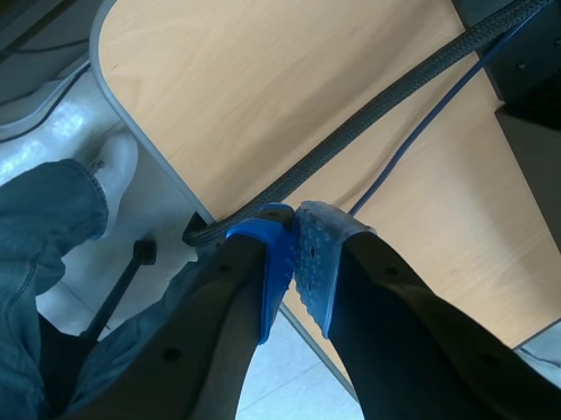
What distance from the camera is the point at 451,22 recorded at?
0.33 meters

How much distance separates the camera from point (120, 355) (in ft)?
2.31

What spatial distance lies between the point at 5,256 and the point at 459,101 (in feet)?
2.29

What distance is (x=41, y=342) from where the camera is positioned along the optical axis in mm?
772

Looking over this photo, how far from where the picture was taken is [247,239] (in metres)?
0.11

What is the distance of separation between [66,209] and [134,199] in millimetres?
252

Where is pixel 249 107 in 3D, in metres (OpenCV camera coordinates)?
(-0.024, -0.077, 0.334)

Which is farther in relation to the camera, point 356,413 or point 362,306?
point 356,413

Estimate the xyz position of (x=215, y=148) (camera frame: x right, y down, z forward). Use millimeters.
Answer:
(-51, -48, 342)

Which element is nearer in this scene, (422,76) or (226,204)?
(422,76)

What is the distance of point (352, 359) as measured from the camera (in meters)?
0.10

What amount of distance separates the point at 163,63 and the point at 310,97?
0.364 ft

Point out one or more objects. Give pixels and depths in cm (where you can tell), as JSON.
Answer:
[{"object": "black cable", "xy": [399, 95]}, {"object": "wooden board", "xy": [262, 60], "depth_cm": 32.2}]

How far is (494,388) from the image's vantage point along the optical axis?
63mm

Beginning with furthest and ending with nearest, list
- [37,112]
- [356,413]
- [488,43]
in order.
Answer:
[356,413], [37,112], [488,43]

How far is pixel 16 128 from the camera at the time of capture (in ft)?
3.34

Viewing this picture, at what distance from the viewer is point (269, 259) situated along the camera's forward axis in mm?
109

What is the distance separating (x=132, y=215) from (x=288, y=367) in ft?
2.15
